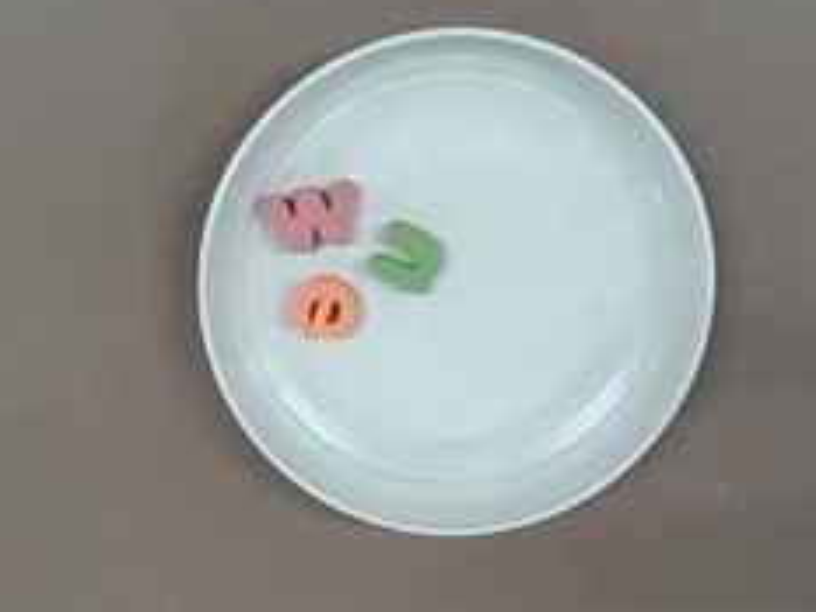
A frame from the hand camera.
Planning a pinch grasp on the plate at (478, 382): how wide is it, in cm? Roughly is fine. Somewhere near 20 centimeters.
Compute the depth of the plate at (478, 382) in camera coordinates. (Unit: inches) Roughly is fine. Somewhere near 22 inches.
